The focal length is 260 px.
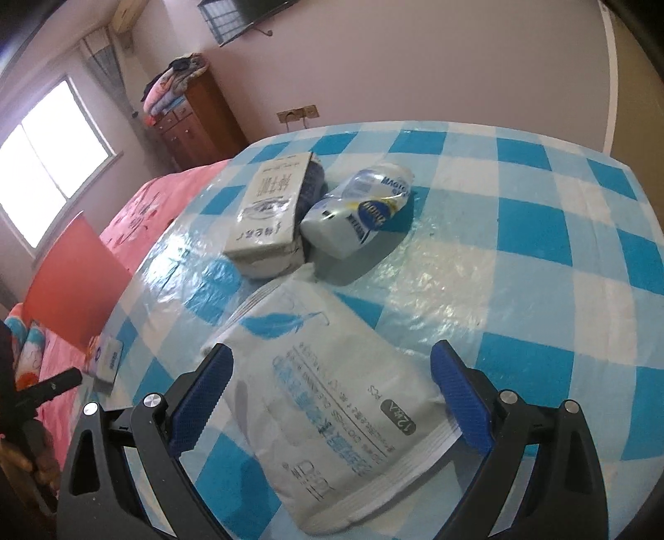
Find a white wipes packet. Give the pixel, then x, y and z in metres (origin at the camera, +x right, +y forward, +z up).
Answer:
(332, 398), at (-0.001, 0.100, -0.052)

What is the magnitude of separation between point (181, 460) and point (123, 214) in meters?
1.632

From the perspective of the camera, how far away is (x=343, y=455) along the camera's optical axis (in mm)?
84

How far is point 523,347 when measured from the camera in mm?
100

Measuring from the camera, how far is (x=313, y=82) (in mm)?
1180

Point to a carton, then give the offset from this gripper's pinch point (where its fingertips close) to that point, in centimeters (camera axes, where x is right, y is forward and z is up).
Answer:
[270, 216], offset (-4.8, 4.8, 7.9)

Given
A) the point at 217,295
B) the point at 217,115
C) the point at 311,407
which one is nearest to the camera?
the point at 311,407

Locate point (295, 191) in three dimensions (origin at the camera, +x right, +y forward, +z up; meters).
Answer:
(-0.031, 0.189, 0.065)

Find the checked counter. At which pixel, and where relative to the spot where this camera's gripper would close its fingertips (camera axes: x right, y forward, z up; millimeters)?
(539, 232), offset (138, 2, 66)

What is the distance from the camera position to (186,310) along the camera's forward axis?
20.1cm

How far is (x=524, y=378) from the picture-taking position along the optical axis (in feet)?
0.301

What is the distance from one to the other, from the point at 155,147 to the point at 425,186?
3022 millimetres

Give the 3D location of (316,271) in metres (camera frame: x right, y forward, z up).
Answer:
(-0.013, 0.174, 0.003)

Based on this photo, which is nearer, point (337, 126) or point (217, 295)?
point (217, 295)

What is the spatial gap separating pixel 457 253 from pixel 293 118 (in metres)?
1.749

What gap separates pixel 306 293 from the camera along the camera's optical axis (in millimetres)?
139

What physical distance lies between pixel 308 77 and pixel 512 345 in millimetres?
1615

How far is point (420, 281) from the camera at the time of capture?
0.145 m

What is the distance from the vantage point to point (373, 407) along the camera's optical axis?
9.2 cm
